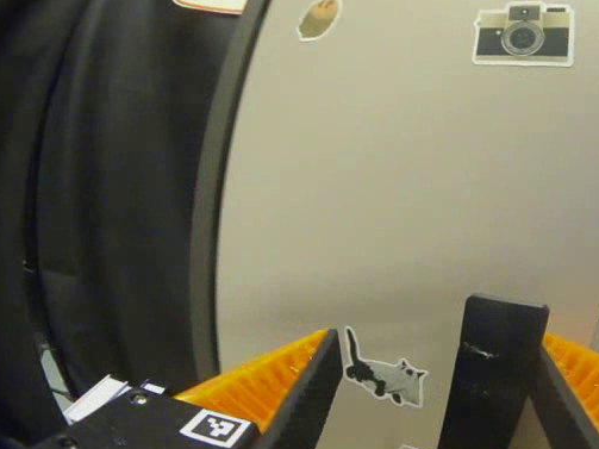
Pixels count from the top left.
| range offset pixel <351, 218> behind pixel <531, 119> | 6.2 centimeters |
| camera proximity pixel <554, 87> vs pixel <453, 294> | pixel <554, 87> |
| more remote of pixel <237, 85> and pixel <312, 93> | pixel <237, 85> |
| viewer distance to pixel <262, 378> | 11.8 centimeters |
| est. distance pixel <531, 119> to pixel <453, 294> | 9.2 centimeters |
